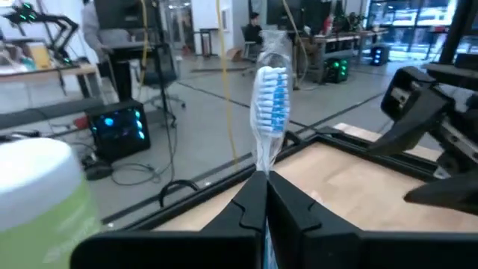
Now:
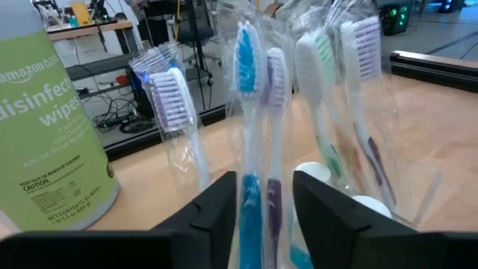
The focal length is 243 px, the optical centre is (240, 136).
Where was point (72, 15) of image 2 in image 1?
[29, 57]
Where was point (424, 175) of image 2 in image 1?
hidden
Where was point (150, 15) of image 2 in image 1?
[115, 60]
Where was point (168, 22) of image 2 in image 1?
[131, 65]
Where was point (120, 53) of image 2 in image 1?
[81, 97]
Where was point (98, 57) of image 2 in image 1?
[56, 101]
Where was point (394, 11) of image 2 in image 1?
[336, 63]
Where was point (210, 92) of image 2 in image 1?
[176, 135]
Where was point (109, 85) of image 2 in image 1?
[65, 128]
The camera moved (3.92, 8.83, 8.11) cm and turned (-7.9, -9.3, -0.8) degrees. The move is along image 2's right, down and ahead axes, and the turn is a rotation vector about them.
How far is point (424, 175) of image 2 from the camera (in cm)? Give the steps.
Match in image 1: hidden, so can't triangulate
Depth by eye: about 26.7 cm
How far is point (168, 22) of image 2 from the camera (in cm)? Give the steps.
Match in image 1: (131, 65)
Lens distortion: small
Corrected for the turn = (131, 65) rotated by (7.9, 9.3, 0.8) degrees = (173, 31)
Parallax in y = 31 - 22 = 9 px, too small to triangulate
Depth by eye: about 259.7 cm
